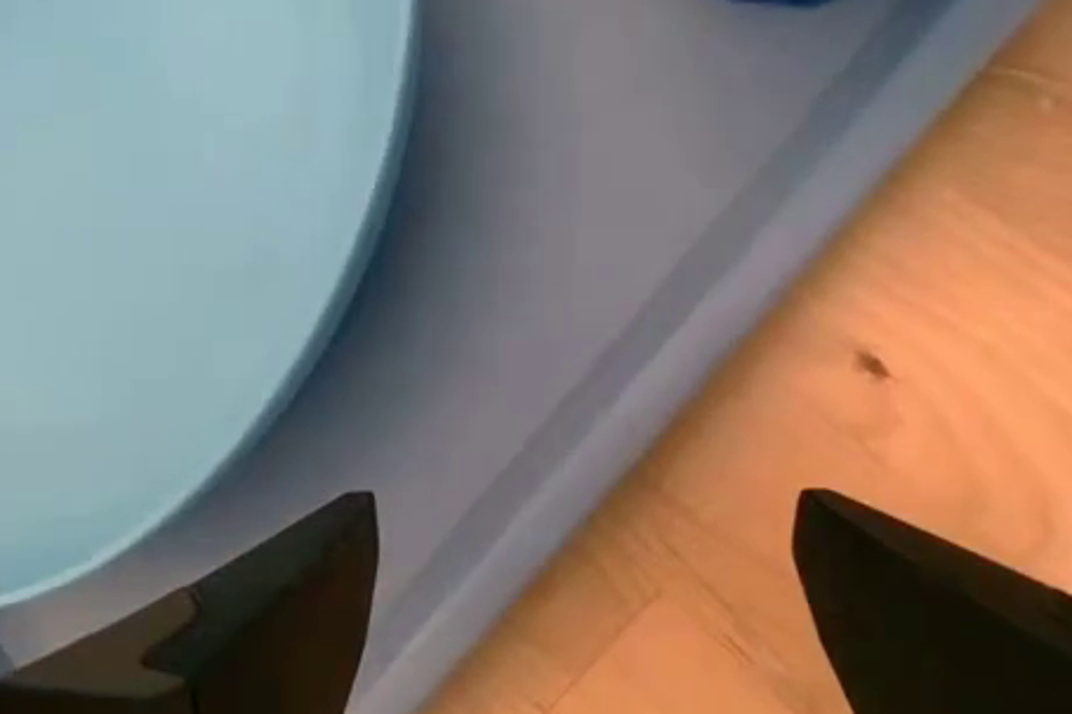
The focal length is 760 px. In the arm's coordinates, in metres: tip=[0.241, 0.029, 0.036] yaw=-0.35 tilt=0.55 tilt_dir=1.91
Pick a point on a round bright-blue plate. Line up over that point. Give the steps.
Round bright-blue plate: pixel (74, 142)
Going straight down, the gripper lands at: (649, 493)
Offset right in the image ≈ -0.151 m
Offset up in the image ≈ 0.089 m
Image right, in the arm's axes = (cos(yaw), sin(yaw)) = (cos(-0.35), sin(-0.35)) = (0.939, -0.343)
Image up, in the arm's axes = (-sin(yaw), cos(yaw)) = (0.343, 0.939)
Move = offset right × image right + offset up × image up = -0.151 × (0.939, -0.343) + 0.089 × (0.343, 0.939) = (-0.111, 0.135) m
Goal = tip + move = (0.241, 0.029) + (-0.111, 0.135) = (0.130, 0.164) m
Distance to move = √((-0.111)² + 0.135²) = 0.175 m
Lined up to begin with (within 0.02 m)? 0.175 ≥ 0.02, so no
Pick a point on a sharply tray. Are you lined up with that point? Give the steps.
Sharply tray: pixel (660, 130)
Going straight down, the gripper lands at: (649, 493)
Offset right in the image ≈ 0.003 m
Offset up in the image ≈ 0.076 m
Image right, in the arm's axes = (cos(yaw), sin(yaw)) = (cos(-0.35), sin(-0.35)) = (0.939, -0.343)
Image up, in the arm's axes = (-sin(yaw), cos(yaw)) = (0.343, 0.939)
Move = offset right × image right + offset up × image up = 0.003 × (0.939, -0.343) + 0.076 × (0.343, 0.939) = (0.029, 0.070) m
Goal = tip + move = (0.241, 0.029) + (0.029, 0.070) = (0.270, 0.099) m
Distance to move = √(0.029² + 0.070²) = 0.076 m
Lined up (within 0.02 m)? 0.076 ≥ 0.02, so no
